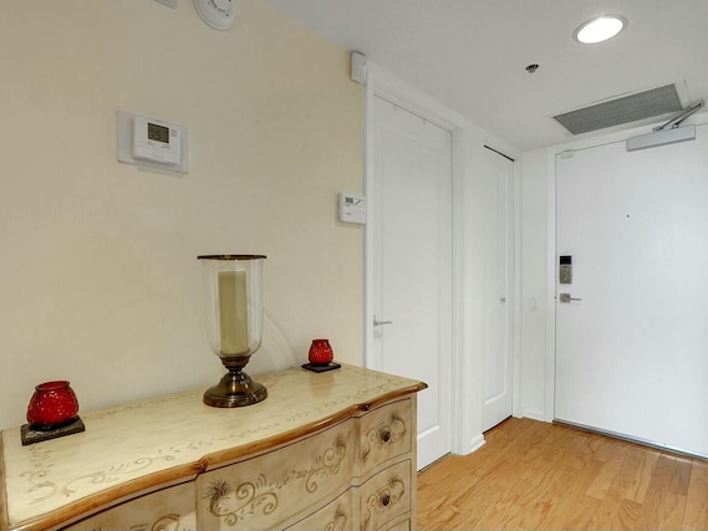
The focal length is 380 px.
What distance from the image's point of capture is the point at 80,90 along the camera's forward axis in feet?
3.35

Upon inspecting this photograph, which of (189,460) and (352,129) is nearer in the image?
(189,460)

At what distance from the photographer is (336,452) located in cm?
103

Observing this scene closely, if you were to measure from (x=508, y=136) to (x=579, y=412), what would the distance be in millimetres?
2217

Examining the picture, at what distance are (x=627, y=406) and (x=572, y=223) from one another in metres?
1.40

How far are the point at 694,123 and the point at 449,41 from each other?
197 cm

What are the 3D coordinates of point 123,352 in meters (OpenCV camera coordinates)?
(-0.66, 0.25, 1.10)

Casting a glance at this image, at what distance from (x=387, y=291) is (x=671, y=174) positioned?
85.3 inches

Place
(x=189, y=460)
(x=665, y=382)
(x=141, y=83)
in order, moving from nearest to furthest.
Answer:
1. (x=189, y=460)
2. (x=141, y=83)
3. (x=665, y=382)

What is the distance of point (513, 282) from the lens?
3178 mm

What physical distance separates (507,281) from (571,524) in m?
1.73

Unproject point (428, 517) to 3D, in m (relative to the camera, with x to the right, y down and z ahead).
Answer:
(0.38, 1.27, 1.89)

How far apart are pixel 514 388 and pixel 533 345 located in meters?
0.42

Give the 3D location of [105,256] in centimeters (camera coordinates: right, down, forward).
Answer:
(-69, -2, 106)

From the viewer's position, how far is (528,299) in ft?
10.4

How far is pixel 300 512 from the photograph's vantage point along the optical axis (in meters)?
0.94

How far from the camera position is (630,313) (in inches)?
105

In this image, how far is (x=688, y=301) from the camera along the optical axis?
2.44 m

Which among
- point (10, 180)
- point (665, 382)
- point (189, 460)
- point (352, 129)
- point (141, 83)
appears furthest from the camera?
point (665, 382)

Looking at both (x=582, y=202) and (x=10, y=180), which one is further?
(x=582, y=202)

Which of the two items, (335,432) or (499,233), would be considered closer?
(335,432)

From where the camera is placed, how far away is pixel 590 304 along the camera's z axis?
9.29ft

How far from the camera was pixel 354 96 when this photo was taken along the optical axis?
68.8 inches
